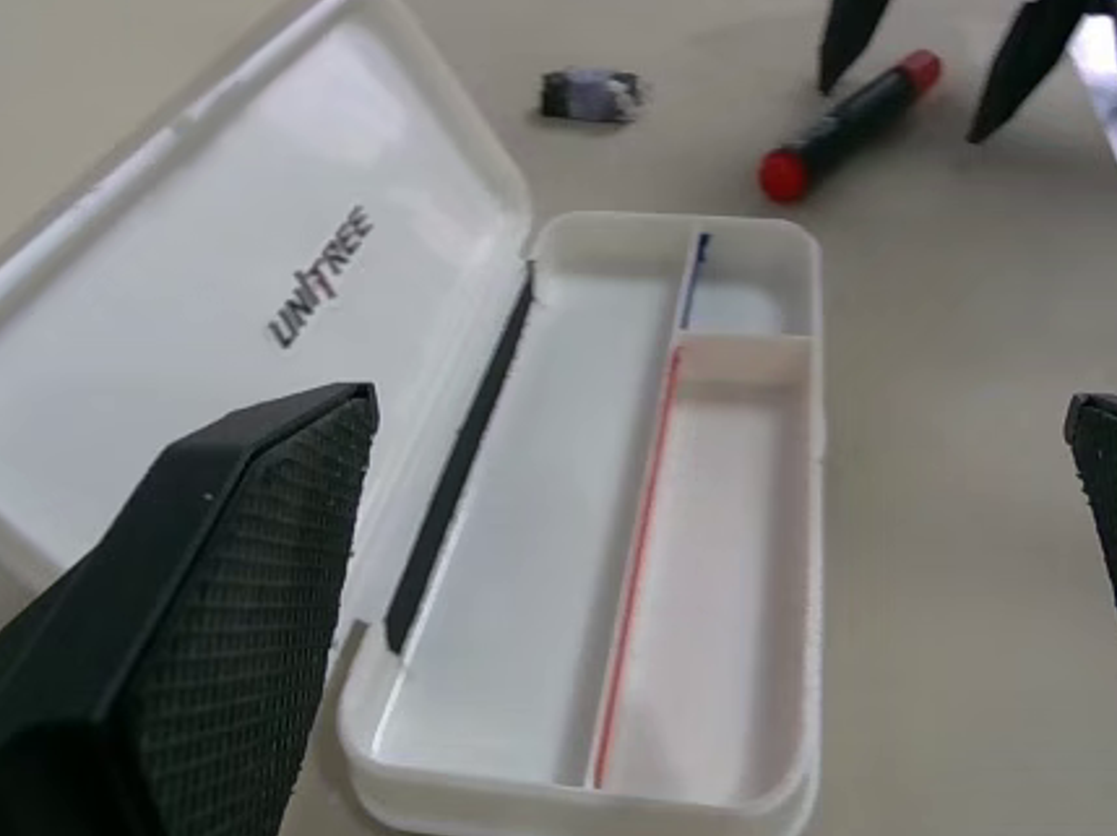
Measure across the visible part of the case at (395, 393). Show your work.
Physical span: about 15.6 cm
Edges: (93, 190), (818, 677)
Span in the image = sqrt((818 - 93)^2 + (677 - 190)^2) = 873 px
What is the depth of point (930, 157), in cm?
37.2
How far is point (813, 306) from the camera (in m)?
0.28
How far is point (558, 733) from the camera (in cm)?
19.3
